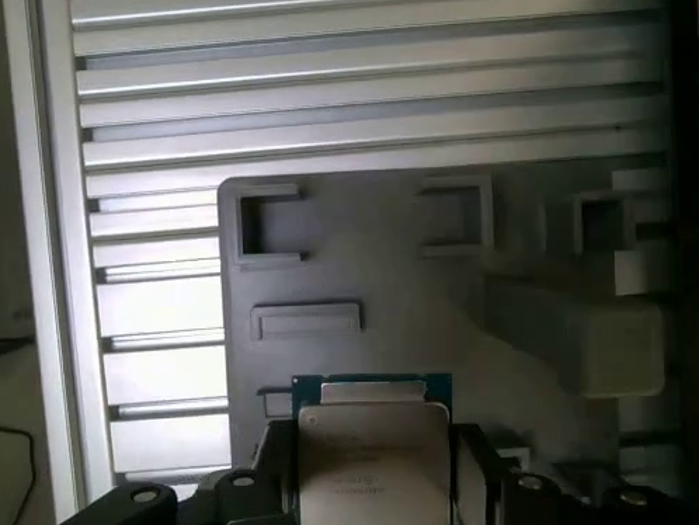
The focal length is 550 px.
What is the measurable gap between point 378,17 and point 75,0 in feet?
0.545

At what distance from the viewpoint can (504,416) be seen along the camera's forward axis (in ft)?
0.993

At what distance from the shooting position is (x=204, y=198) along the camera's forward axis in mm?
302

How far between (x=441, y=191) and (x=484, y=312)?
69 millimetres

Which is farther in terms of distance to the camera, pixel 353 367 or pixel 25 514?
pixel 25 514

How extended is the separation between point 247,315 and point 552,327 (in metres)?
0.163

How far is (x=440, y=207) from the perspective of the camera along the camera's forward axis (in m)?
0.297

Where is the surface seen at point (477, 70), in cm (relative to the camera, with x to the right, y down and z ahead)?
(7.0, -10.4, 30.2)

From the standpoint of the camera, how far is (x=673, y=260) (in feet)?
1.007

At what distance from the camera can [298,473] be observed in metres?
0.138

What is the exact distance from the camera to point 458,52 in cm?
30.1

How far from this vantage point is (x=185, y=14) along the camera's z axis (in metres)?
0.299

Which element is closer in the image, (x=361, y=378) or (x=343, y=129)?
(x=361, y=378)

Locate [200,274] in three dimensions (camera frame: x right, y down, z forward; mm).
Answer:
(-83, 7, 303)

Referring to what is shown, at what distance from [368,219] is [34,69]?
202mm

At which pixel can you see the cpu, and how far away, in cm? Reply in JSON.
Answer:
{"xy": [376, 456], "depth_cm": 13.8}

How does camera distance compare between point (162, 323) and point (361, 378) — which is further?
point (162, 323)

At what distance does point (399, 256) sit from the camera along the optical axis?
0.298m
